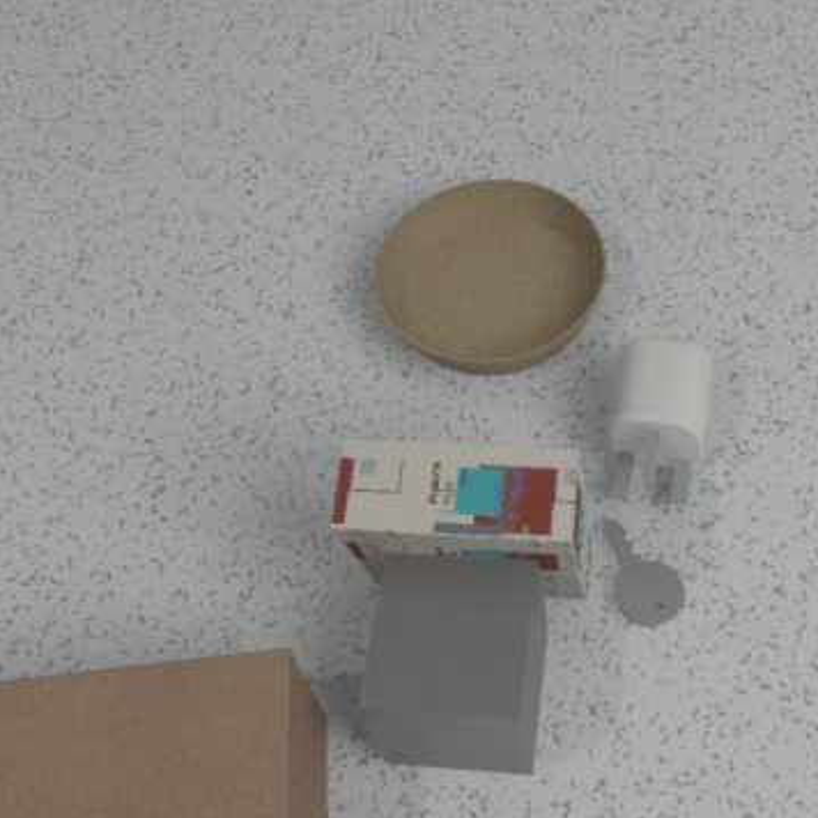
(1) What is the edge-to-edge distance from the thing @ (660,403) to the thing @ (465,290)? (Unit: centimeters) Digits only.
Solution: 2.3
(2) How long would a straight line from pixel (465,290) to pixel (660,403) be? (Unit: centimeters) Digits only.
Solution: 11.9
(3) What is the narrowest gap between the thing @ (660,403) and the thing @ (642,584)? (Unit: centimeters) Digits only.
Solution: 0.7
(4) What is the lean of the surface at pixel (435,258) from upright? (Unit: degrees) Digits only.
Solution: 90
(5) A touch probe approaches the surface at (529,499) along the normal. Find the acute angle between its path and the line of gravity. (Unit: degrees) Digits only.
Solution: 12
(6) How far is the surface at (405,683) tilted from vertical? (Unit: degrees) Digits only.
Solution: 90
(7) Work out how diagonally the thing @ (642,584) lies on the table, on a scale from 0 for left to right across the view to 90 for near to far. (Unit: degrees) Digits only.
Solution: 78
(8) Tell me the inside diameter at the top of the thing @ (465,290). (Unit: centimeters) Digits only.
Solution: 9.5
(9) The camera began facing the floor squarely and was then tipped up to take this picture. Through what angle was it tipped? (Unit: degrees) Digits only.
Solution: 34
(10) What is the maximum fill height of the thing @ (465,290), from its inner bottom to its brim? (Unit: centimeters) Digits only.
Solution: 1.8
